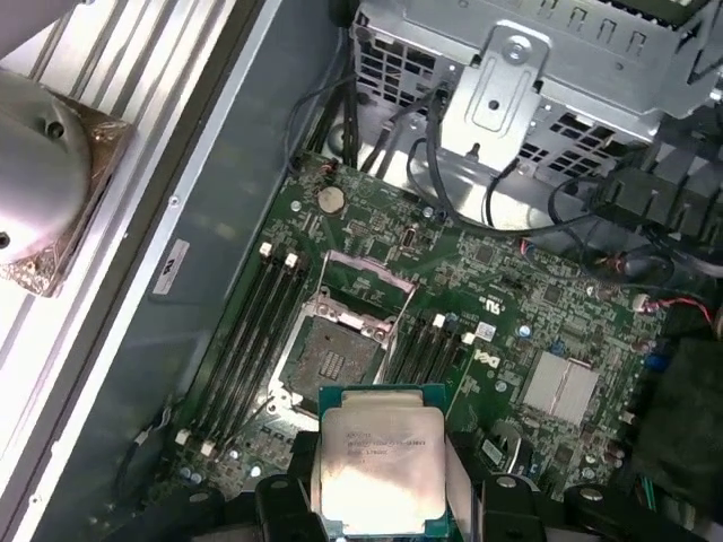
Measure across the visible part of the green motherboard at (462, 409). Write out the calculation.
Physical size ≈ 30.8 cm
Endpoints: (227, 308), (612, 474)
Size in pixels = √((612 - 227)² + (474 - 308)²) = 419 px
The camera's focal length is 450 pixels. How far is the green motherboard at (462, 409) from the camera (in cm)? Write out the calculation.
Distance from the camera = focal length · physical size / size in pixels = 450 · 30.8 / 419 = 33.1 cm
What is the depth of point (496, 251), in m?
0.338
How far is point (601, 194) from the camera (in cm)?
27.4
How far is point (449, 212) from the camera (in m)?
0.313
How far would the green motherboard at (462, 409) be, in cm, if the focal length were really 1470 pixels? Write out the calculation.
Distance from the camera = focal length · physical size / size in pixels = 1470 · 30.8 / 419 = 108.1 cm
